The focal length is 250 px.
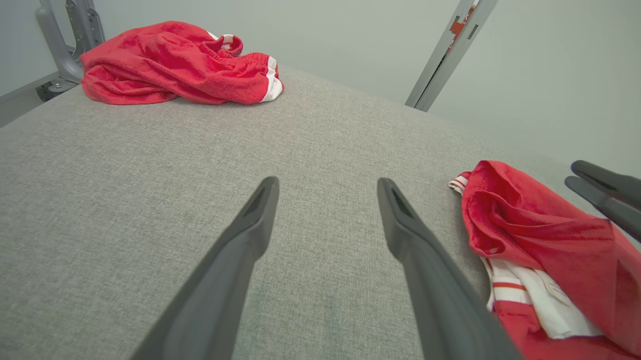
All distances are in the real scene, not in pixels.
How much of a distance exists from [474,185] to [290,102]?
231mm

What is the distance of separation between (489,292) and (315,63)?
2.187 feet

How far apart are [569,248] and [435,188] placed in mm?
116

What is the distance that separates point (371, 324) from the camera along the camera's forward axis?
0.525ft

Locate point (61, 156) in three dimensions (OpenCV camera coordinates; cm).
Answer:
(-20.6, -1.2, 18.6)

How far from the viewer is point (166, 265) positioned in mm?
153

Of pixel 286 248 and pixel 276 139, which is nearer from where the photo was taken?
pixel 286 248

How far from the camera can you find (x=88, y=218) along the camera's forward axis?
0.16 metres

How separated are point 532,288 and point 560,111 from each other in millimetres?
767

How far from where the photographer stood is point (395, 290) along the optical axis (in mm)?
178

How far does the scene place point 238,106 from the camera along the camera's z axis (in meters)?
0.28

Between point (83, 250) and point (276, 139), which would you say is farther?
point (276, 139)

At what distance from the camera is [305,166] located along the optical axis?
238mm

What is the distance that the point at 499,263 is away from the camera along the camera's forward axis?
0.19 m

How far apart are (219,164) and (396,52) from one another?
0.60 m

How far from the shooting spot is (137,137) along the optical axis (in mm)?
216

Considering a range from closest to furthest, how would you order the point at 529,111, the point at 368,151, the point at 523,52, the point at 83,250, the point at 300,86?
the point at 83,250 → the point at 368,151 → the point at 300,86 → the point at 523,52 → the point at 529,111

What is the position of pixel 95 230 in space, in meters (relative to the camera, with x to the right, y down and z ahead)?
(-0.148, 0.039, 0.156)

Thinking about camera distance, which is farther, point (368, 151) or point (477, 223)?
point (368, 151)

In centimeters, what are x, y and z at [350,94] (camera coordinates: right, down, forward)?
(5.1, -12.6, 39.8)

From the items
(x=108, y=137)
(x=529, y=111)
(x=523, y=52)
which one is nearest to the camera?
(x=108, y=137)

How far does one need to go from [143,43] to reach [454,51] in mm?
673

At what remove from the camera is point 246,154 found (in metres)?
0.23
